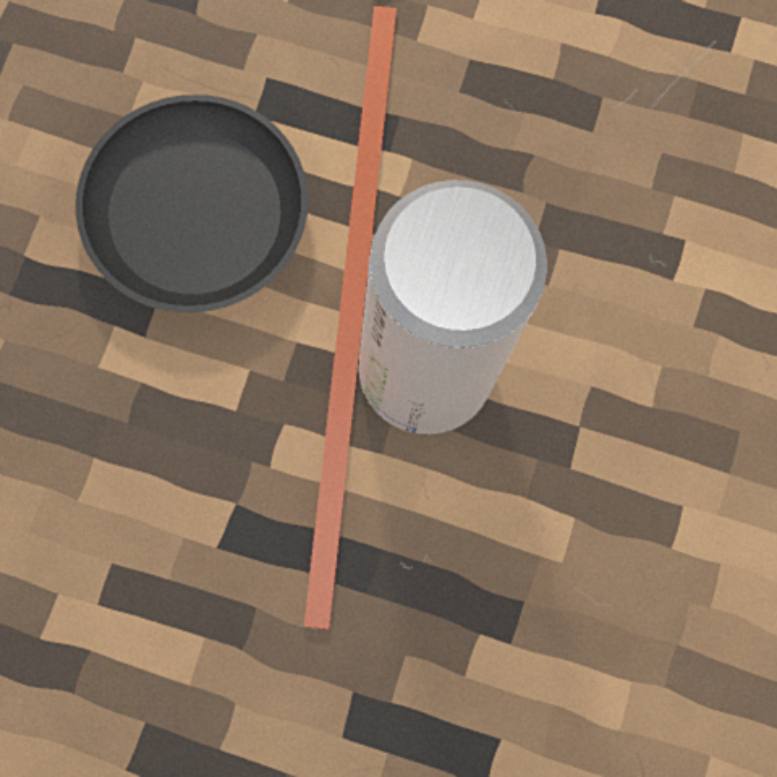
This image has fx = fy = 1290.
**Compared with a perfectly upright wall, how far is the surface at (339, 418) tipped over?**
90 deg

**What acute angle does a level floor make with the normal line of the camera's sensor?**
76 deg

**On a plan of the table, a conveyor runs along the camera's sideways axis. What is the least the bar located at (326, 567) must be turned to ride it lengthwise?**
84 deg

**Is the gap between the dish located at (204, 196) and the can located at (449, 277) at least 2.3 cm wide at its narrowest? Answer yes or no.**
yes

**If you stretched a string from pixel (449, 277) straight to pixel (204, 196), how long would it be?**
17.5 cm

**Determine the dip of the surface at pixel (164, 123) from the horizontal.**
49 deg

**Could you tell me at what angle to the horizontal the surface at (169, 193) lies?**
0 deg

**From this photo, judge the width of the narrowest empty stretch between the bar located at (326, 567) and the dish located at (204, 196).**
2.0 cm

